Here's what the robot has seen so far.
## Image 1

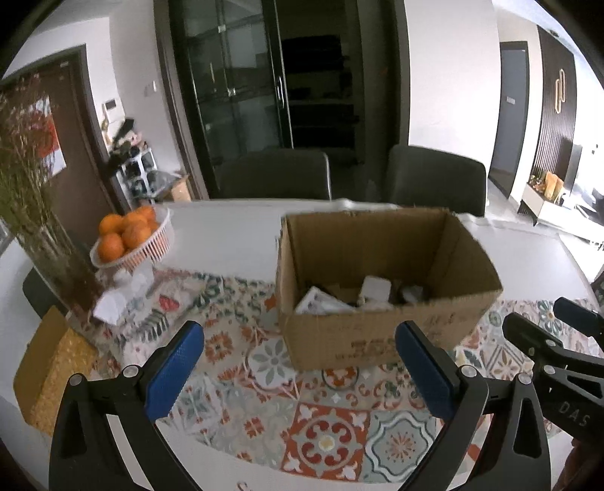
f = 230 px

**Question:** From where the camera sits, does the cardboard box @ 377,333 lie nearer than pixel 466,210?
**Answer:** Yes

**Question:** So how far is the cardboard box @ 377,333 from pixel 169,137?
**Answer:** Approx. 186.9 centimetres

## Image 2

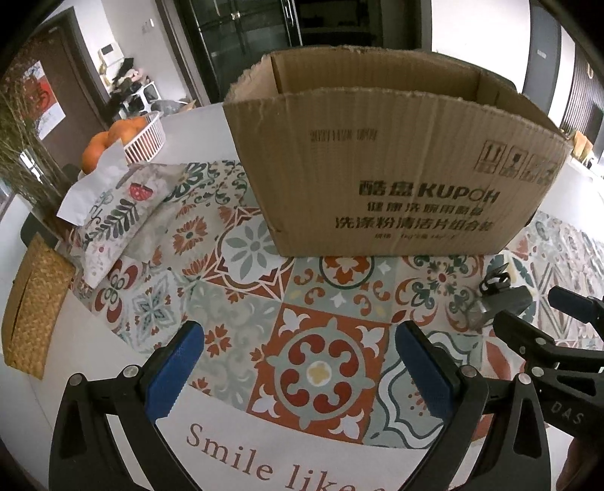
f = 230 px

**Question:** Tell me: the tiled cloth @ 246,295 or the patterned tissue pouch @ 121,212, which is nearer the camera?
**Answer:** The tiled cloth

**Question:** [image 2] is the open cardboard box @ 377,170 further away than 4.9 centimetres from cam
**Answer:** Yes

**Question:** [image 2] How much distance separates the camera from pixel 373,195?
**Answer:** Approx. 13.5 centimetres

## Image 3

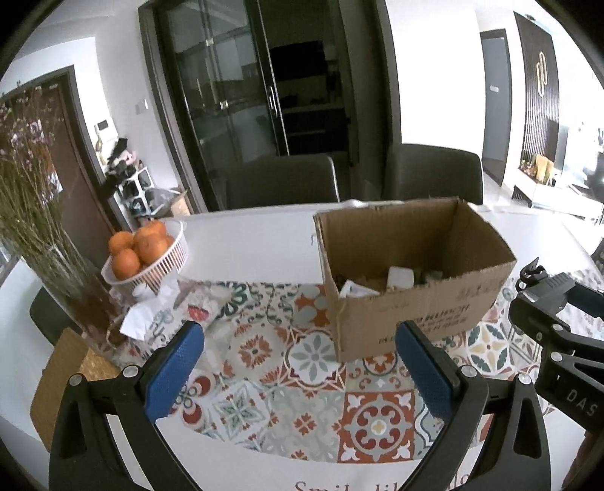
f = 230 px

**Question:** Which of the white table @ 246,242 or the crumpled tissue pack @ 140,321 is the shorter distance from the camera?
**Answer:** The crumpled tissue pack

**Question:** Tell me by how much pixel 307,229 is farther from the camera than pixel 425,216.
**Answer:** Approx. 24.7 centimetres

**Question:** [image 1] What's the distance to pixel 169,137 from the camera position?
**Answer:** Approx. 139.0 centimetres

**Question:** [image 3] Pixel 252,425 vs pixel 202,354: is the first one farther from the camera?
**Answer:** No

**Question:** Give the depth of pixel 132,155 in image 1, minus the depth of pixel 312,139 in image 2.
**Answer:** 120.2 centimetres

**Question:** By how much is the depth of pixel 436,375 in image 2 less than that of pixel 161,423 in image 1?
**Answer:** 15.9 centimetres

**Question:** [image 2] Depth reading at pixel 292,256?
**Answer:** Approx. 21.3 centimetres

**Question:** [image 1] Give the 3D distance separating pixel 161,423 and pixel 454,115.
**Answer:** Approx. 166.3 centimetres

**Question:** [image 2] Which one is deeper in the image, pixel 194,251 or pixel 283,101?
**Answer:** Pixel 194,251

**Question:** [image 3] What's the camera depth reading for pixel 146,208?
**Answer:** Approx. 153.0 centimetres

